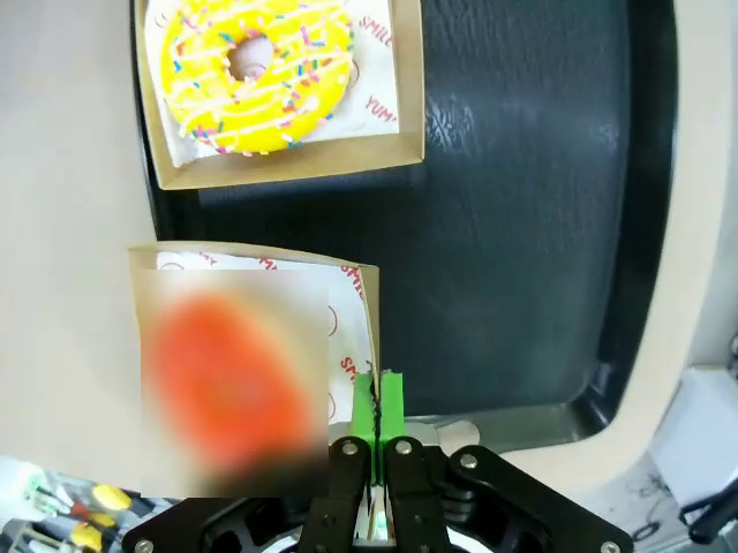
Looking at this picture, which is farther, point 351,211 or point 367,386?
point 351,211

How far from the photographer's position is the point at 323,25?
0.497 ft

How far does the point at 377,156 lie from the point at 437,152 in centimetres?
4.2

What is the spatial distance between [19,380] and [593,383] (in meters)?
0.504

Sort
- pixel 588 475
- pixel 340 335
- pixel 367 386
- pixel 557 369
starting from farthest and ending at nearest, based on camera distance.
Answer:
pixel 588 475
pixel 557 369
pixel 340 335
pixel 367 386

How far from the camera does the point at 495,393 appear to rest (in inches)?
10.93

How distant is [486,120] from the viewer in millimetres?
202

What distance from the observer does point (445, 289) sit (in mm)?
243

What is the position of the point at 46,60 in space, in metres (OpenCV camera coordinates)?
(-0.209, -0.144, 0.178)

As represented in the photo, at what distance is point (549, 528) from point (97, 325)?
11.96 inches

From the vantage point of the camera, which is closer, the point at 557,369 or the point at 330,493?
the point at 330,493

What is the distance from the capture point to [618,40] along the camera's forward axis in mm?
178

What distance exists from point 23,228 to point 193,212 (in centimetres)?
15.4

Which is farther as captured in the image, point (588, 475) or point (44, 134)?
point (588, 475)

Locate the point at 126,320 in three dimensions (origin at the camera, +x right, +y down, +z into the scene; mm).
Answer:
(-174, 25, 258)

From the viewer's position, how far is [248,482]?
80 mm

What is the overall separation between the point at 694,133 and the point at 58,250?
43.7 cm

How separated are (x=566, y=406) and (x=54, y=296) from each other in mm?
393

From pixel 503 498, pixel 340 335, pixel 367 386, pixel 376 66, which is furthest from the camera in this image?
pixel 376 66

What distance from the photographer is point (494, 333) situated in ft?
0.841

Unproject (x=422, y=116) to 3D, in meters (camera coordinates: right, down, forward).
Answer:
(0.021, -0.073, 0.170)

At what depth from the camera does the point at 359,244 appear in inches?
9.09

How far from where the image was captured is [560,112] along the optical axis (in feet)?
0.650
